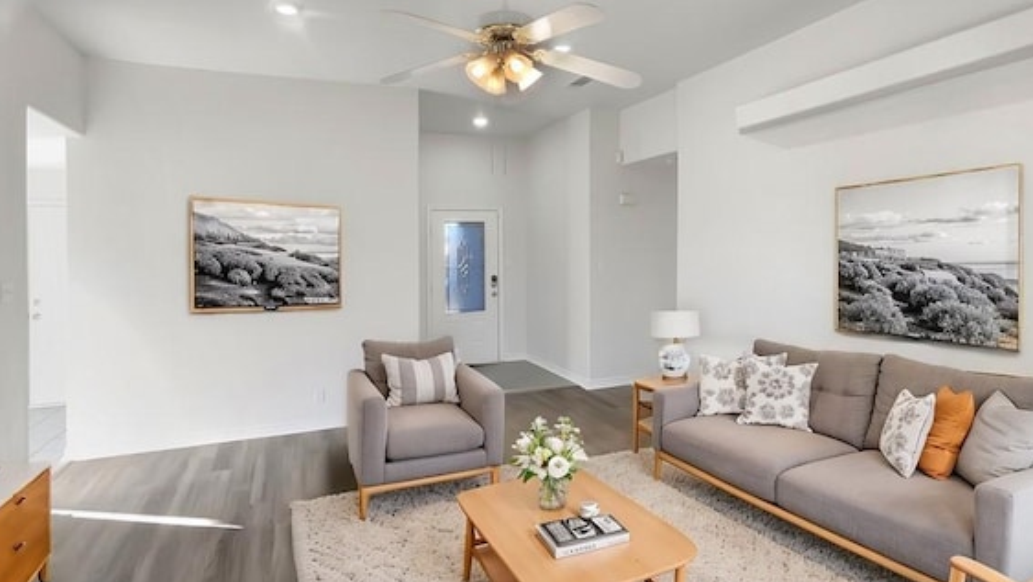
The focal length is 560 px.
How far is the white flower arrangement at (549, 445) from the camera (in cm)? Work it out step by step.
Opposite edges: (511, 457), (588, 457)
Actual size ≈ 31.1 cm
Size in pixels = 588 - 511 = 77 px
Depth = focal length × actual size / size in pixels = 560 × 31.1 / 77 = 226.2 cm
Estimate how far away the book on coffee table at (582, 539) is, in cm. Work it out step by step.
Opposite edges: (542, 543), (625, 527)
Actual size ≈ 30.9 cm
Size in pixels = √((625 - 542)² + (543 - 527)²) = 85 px
Depth = focal length × actual size / size in pixels = 560 × 30.9 / 85 = 203.6 cm
